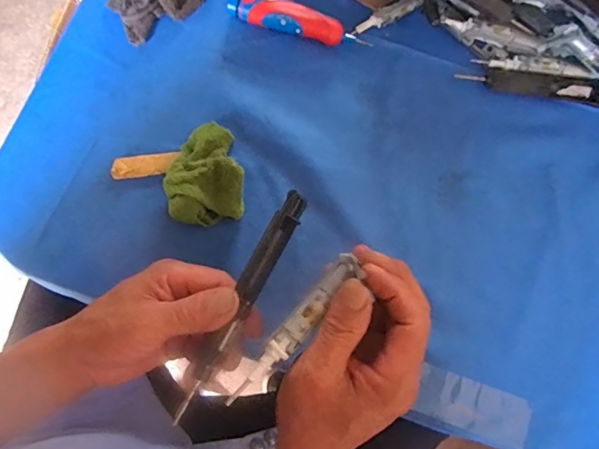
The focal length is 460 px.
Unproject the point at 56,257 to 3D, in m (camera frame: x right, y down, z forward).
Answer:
(-0.239, 0.032, 0.439)

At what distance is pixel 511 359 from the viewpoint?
1.390 ft

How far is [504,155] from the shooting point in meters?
0.475

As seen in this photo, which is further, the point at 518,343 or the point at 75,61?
the point at 75,61

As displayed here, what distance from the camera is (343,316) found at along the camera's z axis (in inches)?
11.15

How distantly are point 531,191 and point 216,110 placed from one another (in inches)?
13.04

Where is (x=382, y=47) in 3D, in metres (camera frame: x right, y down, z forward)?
(0.090, -0.194, 0.502)

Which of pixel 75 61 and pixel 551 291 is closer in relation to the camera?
pixel 551 291

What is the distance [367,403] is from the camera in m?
0.275

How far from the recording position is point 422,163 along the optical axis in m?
0.475

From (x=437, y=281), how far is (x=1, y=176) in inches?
17.70

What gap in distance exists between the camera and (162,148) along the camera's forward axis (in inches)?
18.54

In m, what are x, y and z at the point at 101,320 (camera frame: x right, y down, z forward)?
(-0.130, 0.063, 0.297)

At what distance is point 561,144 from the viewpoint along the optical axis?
47.4 centimetres

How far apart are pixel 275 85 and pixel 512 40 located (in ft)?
0.818

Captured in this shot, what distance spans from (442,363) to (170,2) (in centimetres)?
46.9

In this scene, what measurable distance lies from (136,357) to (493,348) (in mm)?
310

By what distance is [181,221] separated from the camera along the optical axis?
1.448 ft

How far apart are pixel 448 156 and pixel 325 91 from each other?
14.5 centimetres

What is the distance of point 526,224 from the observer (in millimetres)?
461
